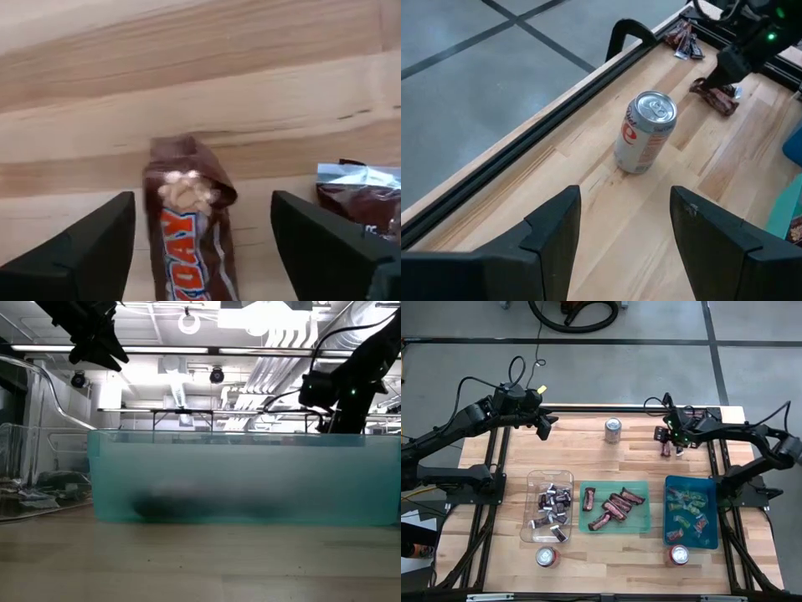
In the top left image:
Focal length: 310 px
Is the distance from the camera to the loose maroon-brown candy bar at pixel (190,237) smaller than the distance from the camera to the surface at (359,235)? no
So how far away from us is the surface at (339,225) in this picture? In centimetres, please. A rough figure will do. Its depth is about 8 cm.
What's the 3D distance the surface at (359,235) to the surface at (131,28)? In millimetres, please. Estimated: 121 mm.
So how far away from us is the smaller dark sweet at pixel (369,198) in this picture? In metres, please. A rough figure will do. Close to 0.12 m.
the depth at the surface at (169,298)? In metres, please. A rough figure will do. 0.10 m from the camera.
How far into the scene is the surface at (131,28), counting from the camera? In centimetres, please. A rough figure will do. 14 cm.
